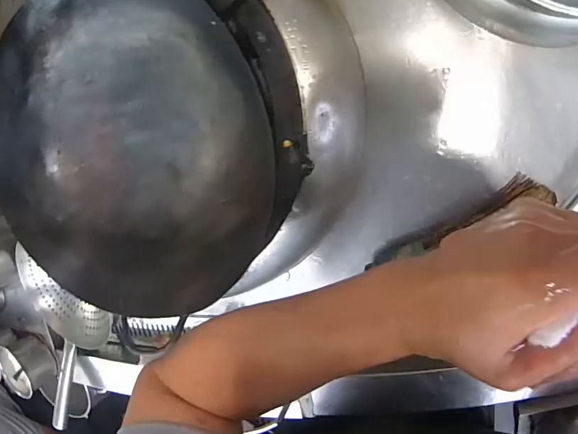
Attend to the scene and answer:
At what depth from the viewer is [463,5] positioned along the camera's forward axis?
454 mm

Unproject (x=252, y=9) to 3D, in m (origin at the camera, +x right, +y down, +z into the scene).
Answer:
(-0.043, -0.225, 0.438)

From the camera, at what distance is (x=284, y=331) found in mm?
264

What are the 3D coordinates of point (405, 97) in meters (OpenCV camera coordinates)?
(0.154, -0.156, 0.543)

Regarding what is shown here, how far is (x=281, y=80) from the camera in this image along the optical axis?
1.506 ft

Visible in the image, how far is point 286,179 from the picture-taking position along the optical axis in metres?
0.495

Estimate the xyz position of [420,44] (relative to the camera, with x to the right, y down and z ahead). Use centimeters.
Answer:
(36.5, -47.4, 110.5)

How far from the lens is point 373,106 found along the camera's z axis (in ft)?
1.837

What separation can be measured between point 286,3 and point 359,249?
34.1 centimetres

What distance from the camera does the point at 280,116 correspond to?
47.0cm

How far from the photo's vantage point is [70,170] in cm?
60.7

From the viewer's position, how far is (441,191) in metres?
0.555

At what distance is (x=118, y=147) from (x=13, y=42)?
223mm

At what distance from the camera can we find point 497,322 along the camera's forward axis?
0.508ft
